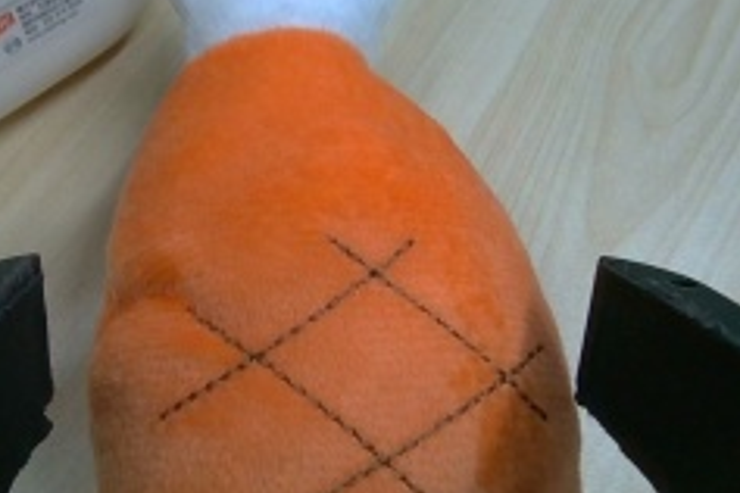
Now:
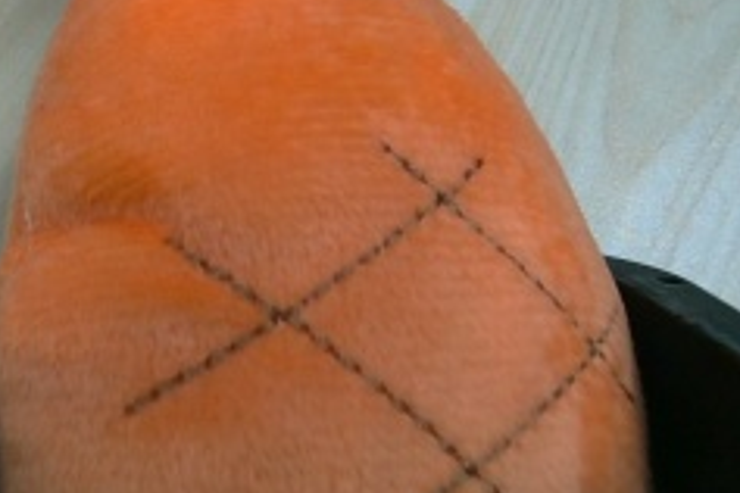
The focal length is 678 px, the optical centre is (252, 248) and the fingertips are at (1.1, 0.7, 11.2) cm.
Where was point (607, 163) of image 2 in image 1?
[588, 242]
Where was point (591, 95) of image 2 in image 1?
[577, 186]
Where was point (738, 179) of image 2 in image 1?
[692, 260]
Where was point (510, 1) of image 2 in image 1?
[514, 108]
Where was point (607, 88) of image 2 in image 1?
[589, 182]
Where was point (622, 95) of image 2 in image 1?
[602, 188]
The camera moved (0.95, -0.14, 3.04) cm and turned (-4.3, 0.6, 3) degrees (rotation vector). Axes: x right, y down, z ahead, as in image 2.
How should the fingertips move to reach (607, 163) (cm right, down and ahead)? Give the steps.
Same point in image 1: (588, 242)
Lens distortion: small
Without the rotation = (588, 242) rotated by (4.3, -0.6, -3) degrees = (579, 174)
Shift in x = 579 − 607 = -28 px
Pixels from centre = 579 − 252 = 327 px
Depth = (focal length × move right − pixels from centre × move ahead) ÷ shift = (678 × 0.95 − 327 × 3.04) ÷ (-28) = (644.1 − 994.08) ÷ (-28) = -349.98 ÷ (-28) = 12.5 cm
Right of the camera = (x − centre x) × depth ÷ focal length = (607 − 252) × 12.5 ÷ 678 = 6.5 cm
Down from the camera = (y − centre y) × depth ÷ focal length = (163 − 248) × 12.5 ÷ 678 = -1.6 cm
Offset = (right, down, depth) − fingertips = (6.5, -1.6, 12.5) − (1.1, 0.7, 11.2) = (5.4, -2.3, 1.3) cm
Between the fingers? no
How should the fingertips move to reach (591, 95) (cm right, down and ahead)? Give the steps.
Same point in image 1: (577, 186)
Lens distortion: small
Without the rotation = (577, 186) rotated by (4.3, -0.6, -3) degrees = (567, 118)
Shift in x = 567 − 591 = -24 px
Pixels from centre = 567 − 252 = 315 px
Depth = (focal length × move right − pixels from centre × move ahead) ÷ shift = (678 × 0.95 − 315 × 3.04) ÷ (-24) = (644.1 − 957.6) ÷ (-24) = -313.5 ÷ (-24) = 13.1 cm
Right of the camera = (x − centre x) × depth ÷ focal length = (591 − 252) × 13.1 ÷ 678 = 6.5 cm
Down from the camera = (y − centre y) × depth ÷ focal length = (95 − 248) × 13.1 ÷ 678 = -3.0 cm
Offset = (right, down, depth) − fingertips = (6.5, -3.0, 13.1) − (1.1, 0.7, 11.2) = (5.4, -3.7, 1.9) cm
Between the fingers? no
